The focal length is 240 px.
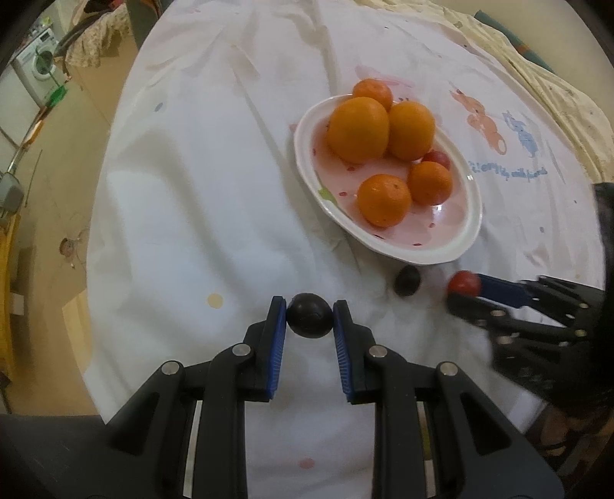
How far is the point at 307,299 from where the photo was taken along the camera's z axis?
0.381 feet

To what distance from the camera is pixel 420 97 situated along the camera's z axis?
0.260 metres

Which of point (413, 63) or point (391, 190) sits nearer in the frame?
point (391, 190)

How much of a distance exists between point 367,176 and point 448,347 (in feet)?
0.566

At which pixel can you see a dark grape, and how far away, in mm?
(310, 315), 113 mm

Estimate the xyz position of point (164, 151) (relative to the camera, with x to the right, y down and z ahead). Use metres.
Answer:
(-0.113, -0.075, 0.149)

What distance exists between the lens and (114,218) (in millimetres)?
136

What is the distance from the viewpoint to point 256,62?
219 mm

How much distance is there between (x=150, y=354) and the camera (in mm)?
112

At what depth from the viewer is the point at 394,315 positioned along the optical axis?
16.9 centimetres

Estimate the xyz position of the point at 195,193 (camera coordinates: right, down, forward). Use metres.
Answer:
(-0.079, -0.037, 0.149)

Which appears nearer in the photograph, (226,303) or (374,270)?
(226,303)

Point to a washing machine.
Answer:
(37, 66)

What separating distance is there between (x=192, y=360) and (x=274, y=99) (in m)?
0.238

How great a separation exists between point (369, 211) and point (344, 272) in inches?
1.97

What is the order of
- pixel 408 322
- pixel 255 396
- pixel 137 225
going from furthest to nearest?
1. pixel 408 322
2. pixel 137 225
3. pixel 255 396

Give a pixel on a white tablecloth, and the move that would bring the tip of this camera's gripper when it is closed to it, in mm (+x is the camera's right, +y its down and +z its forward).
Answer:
[200, 184], offset (-77, -79, 21)

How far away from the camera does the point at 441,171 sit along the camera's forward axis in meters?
0.178

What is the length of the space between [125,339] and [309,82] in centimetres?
30.2

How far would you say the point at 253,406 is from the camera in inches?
4.75
